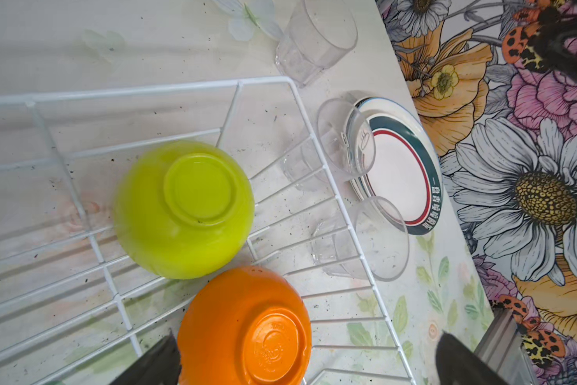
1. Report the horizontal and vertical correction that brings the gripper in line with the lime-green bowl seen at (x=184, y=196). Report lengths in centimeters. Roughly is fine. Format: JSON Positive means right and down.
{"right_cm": -8, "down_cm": -1}
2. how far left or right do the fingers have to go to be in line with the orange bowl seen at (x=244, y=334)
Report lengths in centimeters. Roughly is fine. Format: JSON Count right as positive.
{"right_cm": -4}
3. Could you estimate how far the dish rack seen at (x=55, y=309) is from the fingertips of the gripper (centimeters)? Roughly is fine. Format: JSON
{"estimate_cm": 21}
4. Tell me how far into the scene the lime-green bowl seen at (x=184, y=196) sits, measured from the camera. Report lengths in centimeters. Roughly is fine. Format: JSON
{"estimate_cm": 18}
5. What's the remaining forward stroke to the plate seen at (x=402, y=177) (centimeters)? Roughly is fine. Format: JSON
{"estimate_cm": 32}
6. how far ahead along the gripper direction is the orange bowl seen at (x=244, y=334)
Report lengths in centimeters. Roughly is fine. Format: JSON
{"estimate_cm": 6}
